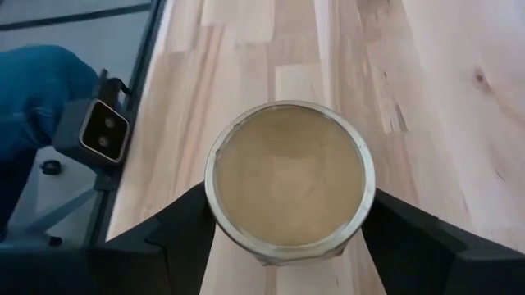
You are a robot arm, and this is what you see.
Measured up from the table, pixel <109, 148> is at 25 mm.
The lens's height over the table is 202 mm.
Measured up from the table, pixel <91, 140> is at 44 mm.
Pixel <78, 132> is 55 mm above the table.
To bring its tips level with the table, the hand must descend 95 mm.
